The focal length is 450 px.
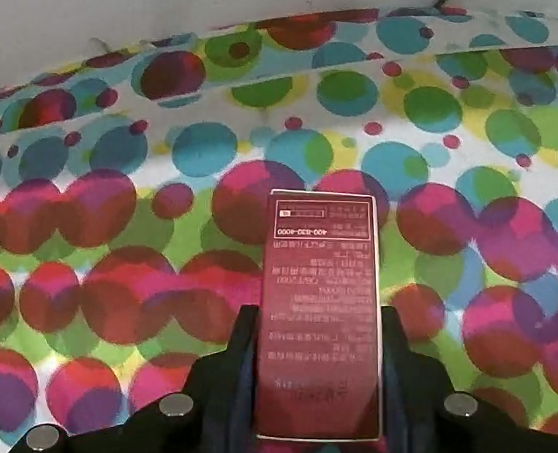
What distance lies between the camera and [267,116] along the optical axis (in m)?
0.168

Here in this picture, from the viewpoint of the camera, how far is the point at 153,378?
0.126 metres

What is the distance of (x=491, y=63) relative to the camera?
177 millimetres

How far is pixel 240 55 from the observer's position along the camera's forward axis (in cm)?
18.2

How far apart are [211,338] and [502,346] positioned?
88 millimetres

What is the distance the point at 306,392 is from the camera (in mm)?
89

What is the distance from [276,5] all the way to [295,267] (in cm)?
13.9

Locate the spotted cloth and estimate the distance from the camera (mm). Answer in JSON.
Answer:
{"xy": [29, 280], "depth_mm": 143}

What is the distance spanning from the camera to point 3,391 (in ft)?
0.401

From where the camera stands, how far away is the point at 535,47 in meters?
0.182

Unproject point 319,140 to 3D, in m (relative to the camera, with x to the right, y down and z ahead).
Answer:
(0.015, -0.031, 0.162)

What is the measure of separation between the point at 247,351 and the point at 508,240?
0.323 ft

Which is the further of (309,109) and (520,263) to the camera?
(309,109)

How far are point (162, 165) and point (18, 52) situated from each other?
0.106 metres

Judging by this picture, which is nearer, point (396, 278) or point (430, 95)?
point (396, 278)

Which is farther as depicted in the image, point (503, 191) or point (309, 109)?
point (309, 109)

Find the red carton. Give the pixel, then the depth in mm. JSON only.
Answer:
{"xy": [322, 316], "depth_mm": 96}

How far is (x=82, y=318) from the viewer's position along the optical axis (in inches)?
5.33

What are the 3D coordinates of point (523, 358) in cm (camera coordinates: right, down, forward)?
(7.5, 4.2, 12.0)
